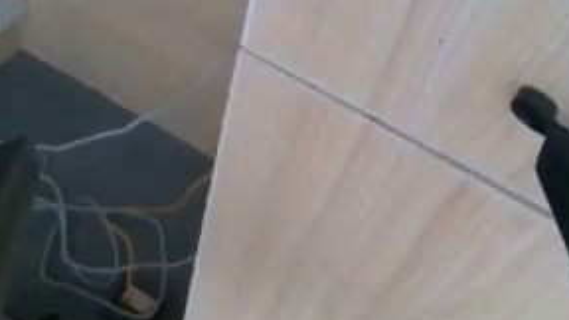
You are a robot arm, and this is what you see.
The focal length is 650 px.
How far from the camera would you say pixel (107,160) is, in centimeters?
127.7 cm
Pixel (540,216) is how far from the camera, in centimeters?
41.5 cm
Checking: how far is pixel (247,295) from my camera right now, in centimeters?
67.7 cm
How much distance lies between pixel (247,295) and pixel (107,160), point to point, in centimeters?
69.1 cm
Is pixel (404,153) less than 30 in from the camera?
yep
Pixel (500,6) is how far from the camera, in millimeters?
327 mm
